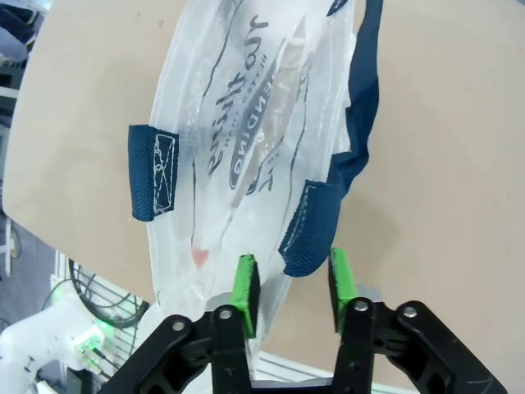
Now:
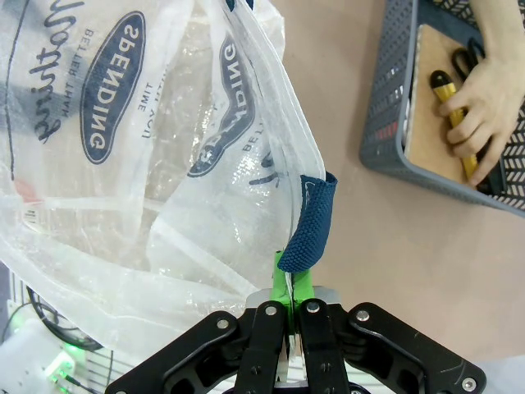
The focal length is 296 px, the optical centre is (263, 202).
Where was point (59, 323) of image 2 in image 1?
[93, 300]
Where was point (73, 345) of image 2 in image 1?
[104, 321]
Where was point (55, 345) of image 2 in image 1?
[88, 319]
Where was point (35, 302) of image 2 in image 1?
[75, 279]
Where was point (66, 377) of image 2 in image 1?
[94, 350]
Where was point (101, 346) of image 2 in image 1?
[128, 325]
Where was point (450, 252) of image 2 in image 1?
[468, 277]
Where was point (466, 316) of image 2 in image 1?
[480, 349]
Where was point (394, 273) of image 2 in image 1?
[400, 293]
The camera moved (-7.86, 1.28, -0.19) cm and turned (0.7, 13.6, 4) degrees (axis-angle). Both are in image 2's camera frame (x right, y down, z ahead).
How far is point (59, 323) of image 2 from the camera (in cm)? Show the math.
Same point in image 1: (93, 300)
Lens distortion: too large to triangulate
Depth by eye ≈ 50.0 cm
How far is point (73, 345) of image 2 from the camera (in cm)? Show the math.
Same point in image 1: (104, 321)
Lens distortion: too large to triangulate
Depth by eye ≈ 50.1 cm
